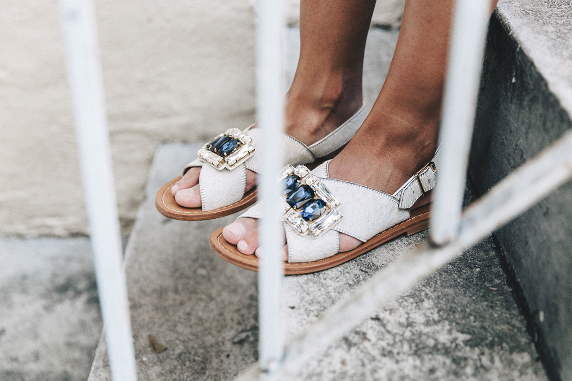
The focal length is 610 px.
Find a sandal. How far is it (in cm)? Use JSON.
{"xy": [327, 218], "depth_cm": 60.0}
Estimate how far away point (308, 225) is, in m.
0.596
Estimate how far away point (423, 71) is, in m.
0.573
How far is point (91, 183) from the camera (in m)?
0.412
